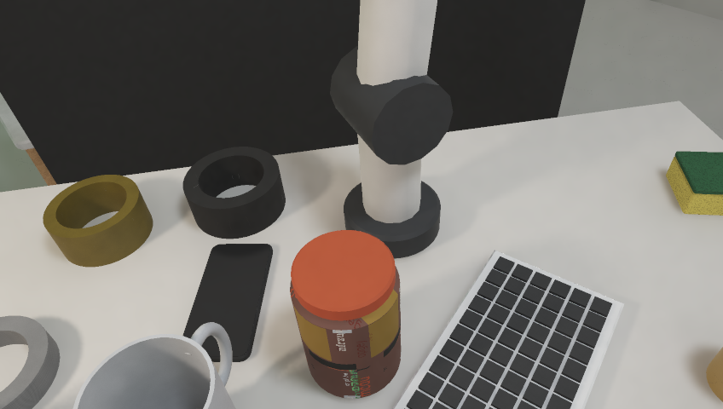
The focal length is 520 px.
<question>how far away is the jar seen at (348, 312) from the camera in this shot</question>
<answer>0.360 m</answer>
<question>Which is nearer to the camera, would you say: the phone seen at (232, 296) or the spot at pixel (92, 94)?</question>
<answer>the phone seen at (232, 296)</answer>
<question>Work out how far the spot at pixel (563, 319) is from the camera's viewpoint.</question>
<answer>0.472 m</answer>
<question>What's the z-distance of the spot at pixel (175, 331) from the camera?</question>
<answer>0.507 m</answer>
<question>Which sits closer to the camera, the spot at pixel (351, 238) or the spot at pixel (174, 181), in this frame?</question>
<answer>the spot at pixel (351, 238)</answer>
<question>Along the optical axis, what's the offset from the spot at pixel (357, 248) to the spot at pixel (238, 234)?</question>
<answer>0.192 m</answer>
